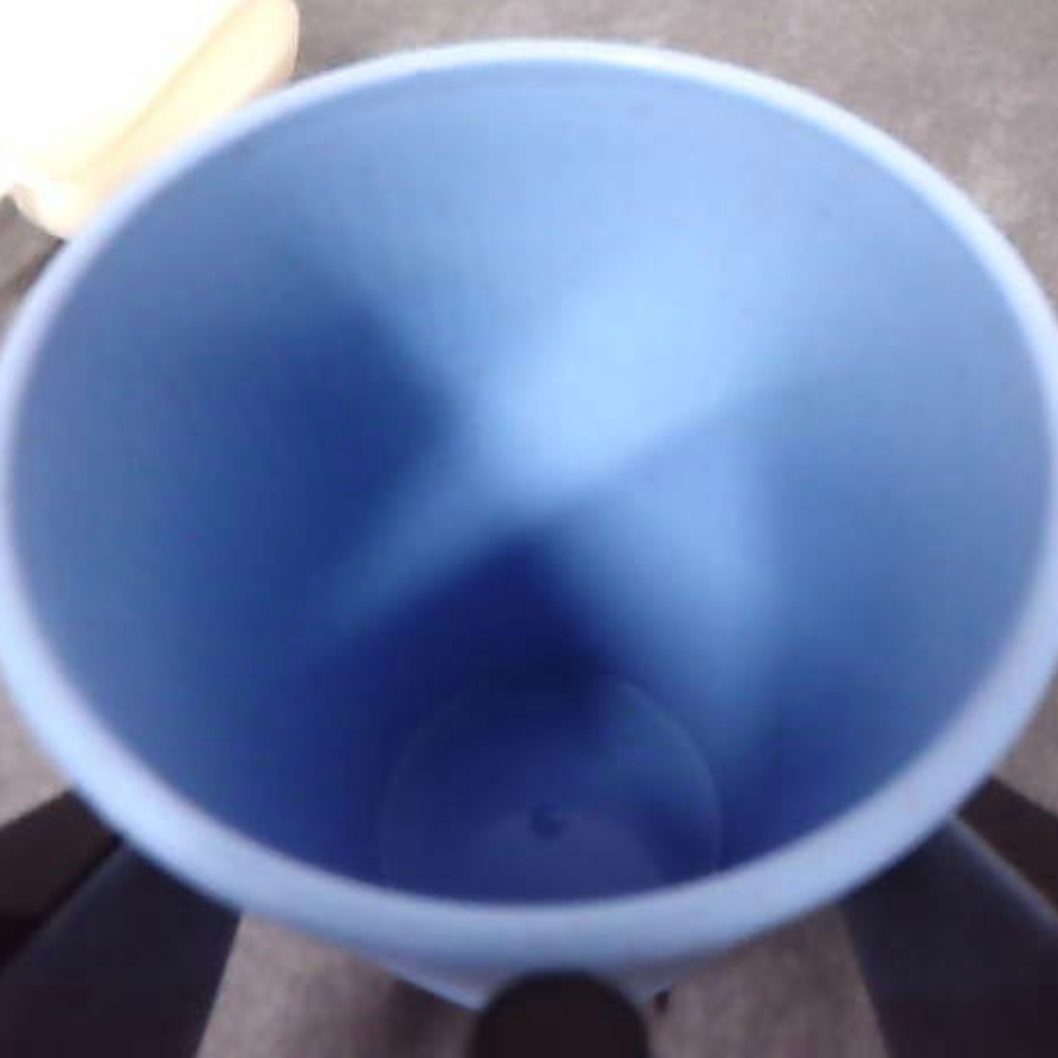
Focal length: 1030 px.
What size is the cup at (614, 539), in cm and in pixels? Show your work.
Real size ≈ 7.6 cm
Opposite edges: (34, 289), (1026, 717)
Apparent size = sqrt((1026 - 34)^2 + (717 - 289)^2) = 1080 px
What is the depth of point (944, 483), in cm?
8.5
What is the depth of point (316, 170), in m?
0.094
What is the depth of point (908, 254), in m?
0.086
